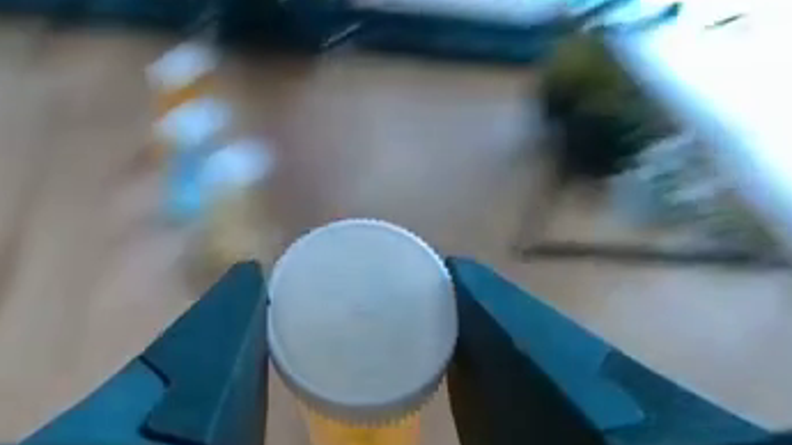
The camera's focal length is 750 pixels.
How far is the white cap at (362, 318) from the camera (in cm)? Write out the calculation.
True size ≈ 2.6 cm
Opposite edges: (362, 221), (362, 423)
Size in pixels = 423 − 221 = 202 px
Depth = focal length × true size ÷ size in pixels = 750 × 2.6 ÷ 202 = 9.7 cm
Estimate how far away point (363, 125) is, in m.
0.528
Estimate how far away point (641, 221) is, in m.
0.479
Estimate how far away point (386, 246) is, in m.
0.100
